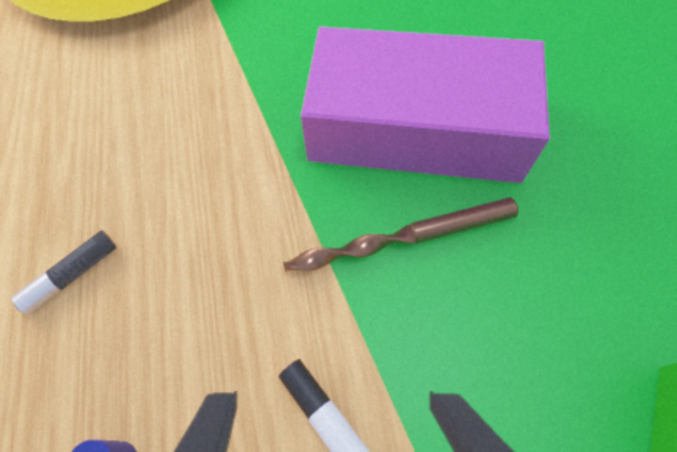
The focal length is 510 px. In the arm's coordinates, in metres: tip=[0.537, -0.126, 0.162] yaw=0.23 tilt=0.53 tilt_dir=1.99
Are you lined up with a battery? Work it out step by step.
Battery: at (323, 413)
Spot straight below the gripper: (339, 418)
Gap right in the image ~ -0.006 m
Gap up in the image ~ 0.001 m
Image right, in the arm's axes = (cos(yaw), sin(yaw)) = (cos(0.23), sin(0.23)) = (0.974, 0.228)
Image up, in the arm's axes = (-sin(yaw), cos(yaw)) = (-0.228, 0.974)
Move = gap right * image right + gap up * image up = -0.006 * (0.974, 0.228) + 0.001 * (-0.228, 0.974) = (-0.006, 0.000) m
Goal = tip + move = (0.537, -0.126) + (-0.006, 0.000) = (0.531, -0.126) m
Length of the move = sqrt((-0.006)**2 + 0.000**2) = 0.006 m
Lined up (within 0.02 m)? 0.006 < 0.02, so yes
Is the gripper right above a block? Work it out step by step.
Block: at (426, 103)
Spot straight below the gripper: (339, 418)
Gap right in the image ~ 0.039 m
Gap up in the image ~ 0.112 m
Image right, in the arm's axes = (cos(yaw), sin(yaw)) = (cos(0.23), sin(0.23)) = (0.974, 0.228)
Image up, in the arm's axes = (-sin(yaw), cos(yaw)) = (-0.228, 0.974)
Move = gap right * image right + gap up * image up = 0.039 * (0.974, 0.228) + 0.112 * (-0.228, 0.974) = (0.012, 0.118) m
Goal = tip + move = (0.537, -0.126) + (0.012, 0.118) = (0.549, -0.008) m
Length of the move = sqrt(0.012**2 + 0.118**2) = 0.119 m
Lined up (within 0.02 m)? 0.119 >= 0.02, so no
